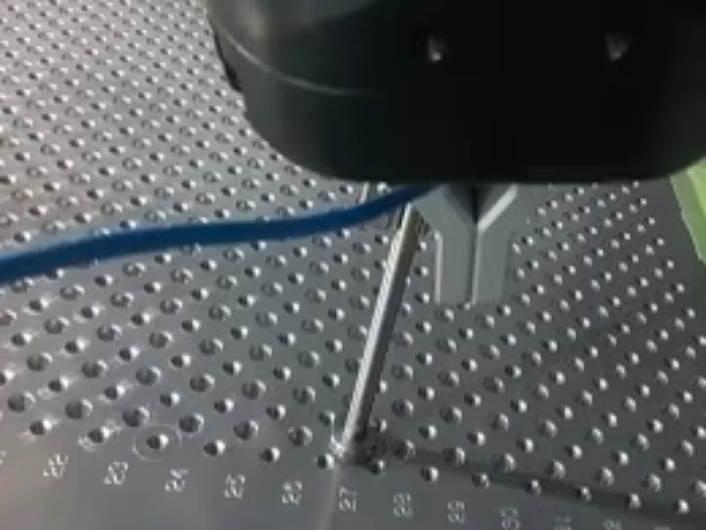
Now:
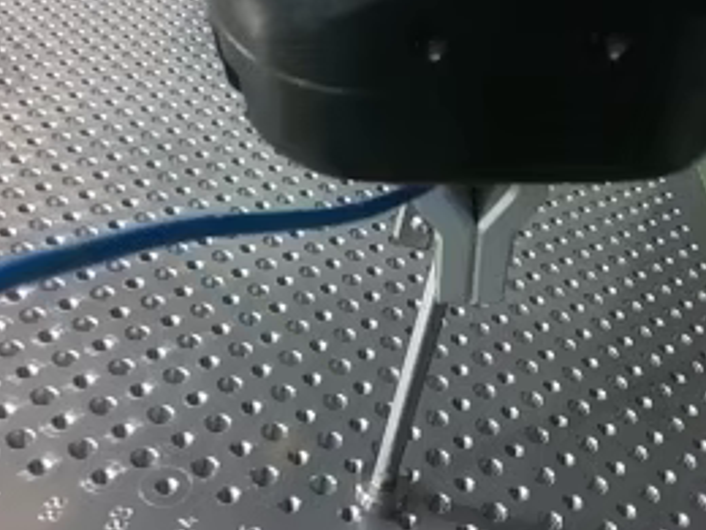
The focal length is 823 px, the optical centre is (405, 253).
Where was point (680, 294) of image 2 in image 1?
[628, 248]
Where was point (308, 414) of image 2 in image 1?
[284, 372]
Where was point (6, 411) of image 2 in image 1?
[6, 377]
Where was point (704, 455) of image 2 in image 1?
[644, 399]
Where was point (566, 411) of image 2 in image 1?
[520, 363]
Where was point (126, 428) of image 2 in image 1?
[117, 389]
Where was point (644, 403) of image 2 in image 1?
[592, 353]
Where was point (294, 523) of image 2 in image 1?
[275, 471]
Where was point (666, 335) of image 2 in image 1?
[614, 288]
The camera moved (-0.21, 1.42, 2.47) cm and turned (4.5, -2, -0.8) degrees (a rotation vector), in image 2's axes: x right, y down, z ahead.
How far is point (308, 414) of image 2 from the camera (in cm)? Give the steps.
Match in image 1: (284, 372)
Lens distortion: small
Corrected for the turn = (284, 372) rotated by (-4.5, 2, 0.8) degrees = (310, 437)
Parallax in y = 437 - 414 = 23 px
Pixels from centre = 437 - 253 = 184 px
Depth = (focal length * move down - pixels from centre * move ahead) / parallax = (823 * 1.42 - 184 * 2.47) / 23 = (1168.66 - 454.48) / 23 = 714.18 / 23 = 31.1 cm
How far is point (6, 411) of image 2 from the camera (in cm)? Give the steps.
Match in image 1: (6, 377)
Lens distortion: small
Corrected for the turn = (6, 377) rotated by (-4.5, 2, 0.8) degrees = (33, 436)
Parallax in x = 33 - 6 = 27 px
Pixels from centre = 33 - 405 = -372 px
Depth = (focal length * move right - pixels from centre * move ahead) / parallax = (823 * (-0.21) - (-372) * 2.47) / 27 = (-172.83 - (-918.84)) / 27 = 746.01 / 27 = 27.6 cm
